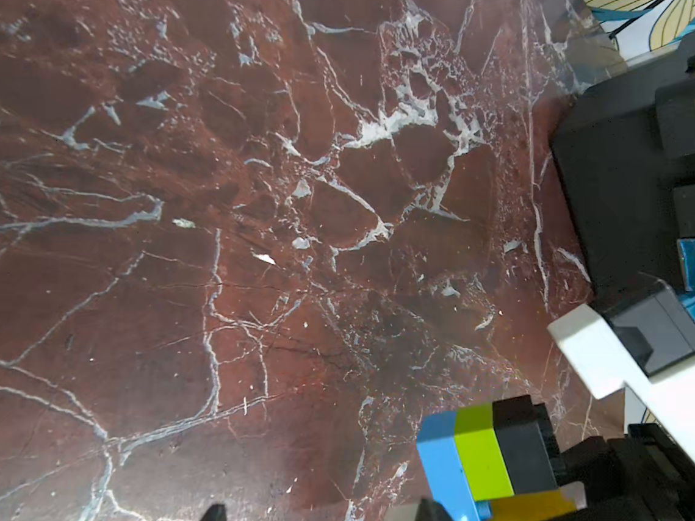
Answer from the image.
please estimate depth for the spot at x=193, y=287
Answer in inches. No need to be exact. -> 8 in.
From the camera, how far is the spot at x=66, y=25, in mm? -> Depth: 179 mm.
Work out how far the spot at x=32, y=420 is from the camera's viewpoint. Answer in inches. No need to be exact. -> 6 in from the camera.
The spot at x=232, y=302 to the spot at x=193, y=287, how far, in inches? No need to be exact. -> Looks like 1 in.
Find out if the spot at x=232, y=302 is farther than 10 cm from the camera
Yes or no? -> yes
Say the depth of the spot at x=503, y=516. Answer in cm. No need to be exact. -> The depth is 20 cm.
